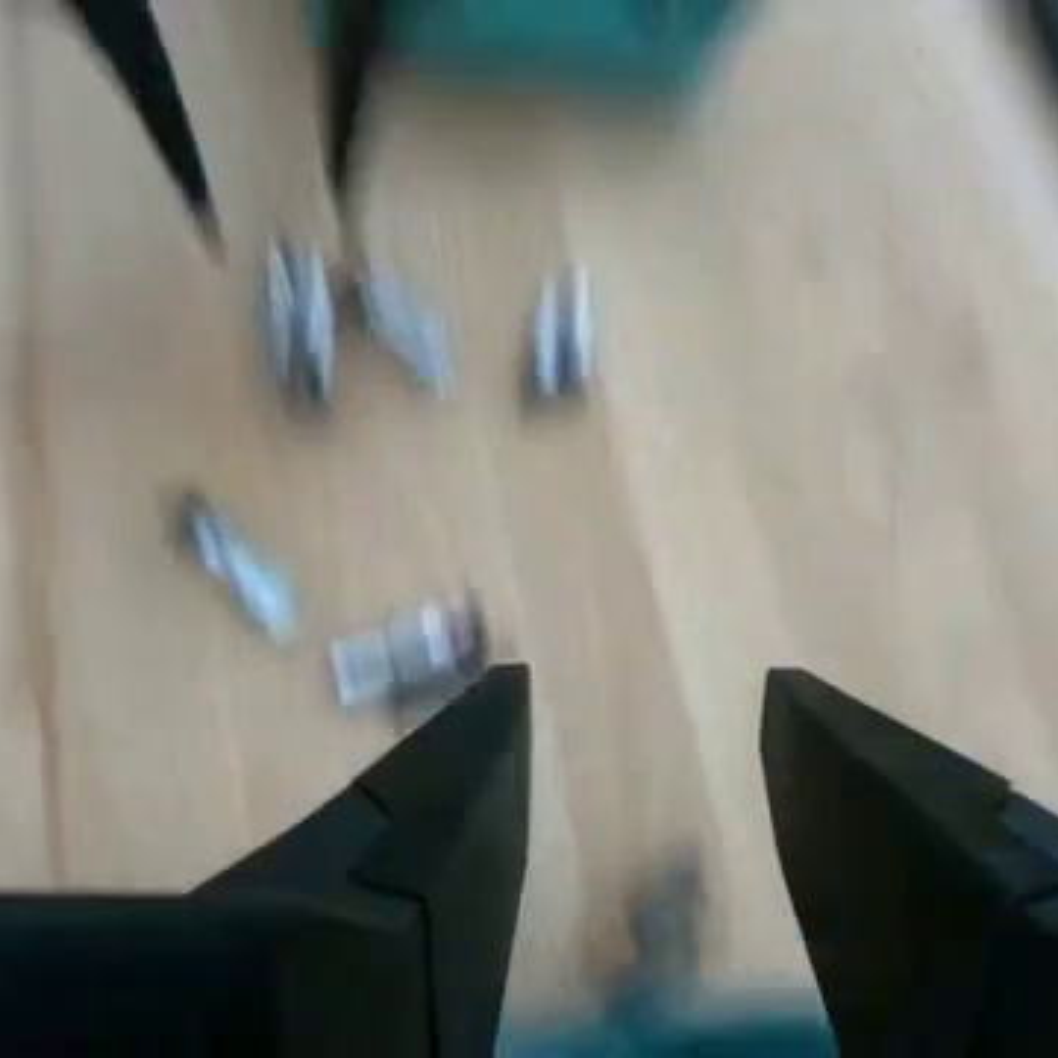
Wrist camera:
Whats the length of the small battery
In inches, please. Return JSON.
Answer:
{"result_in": 2}
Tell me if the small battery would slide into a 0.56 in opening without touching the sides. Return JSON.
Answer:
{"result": false}
